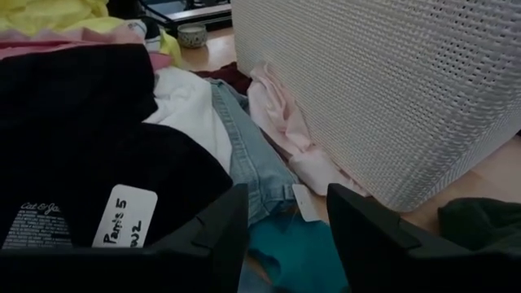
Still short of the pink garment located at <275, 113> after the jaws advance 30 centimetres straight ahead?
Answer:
no
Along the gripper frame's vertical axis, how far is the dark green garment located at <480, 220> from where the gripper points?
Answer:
7.7 centimetres down
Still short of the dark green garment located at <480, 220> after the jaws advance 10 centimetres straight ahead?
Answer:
no
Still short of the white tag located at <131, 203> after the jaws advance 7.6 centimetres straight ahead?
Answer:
no
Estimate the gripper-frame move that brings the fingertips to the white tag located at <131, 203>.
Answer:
9.6 centimetres left, 3.8 centimetres down, 5.2 centimetres forward
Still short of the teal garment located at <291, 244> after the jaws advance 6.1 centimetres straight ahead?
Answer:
yes
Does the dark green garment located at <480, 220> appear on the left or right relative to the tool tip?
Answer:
right
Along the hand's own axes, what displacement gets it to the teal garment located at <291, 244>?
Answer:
1.4 centimetres right, 9.9 centimetres down, 8.4 centimetres forward
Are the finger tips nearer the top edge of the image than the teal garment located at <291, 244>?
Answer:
yes
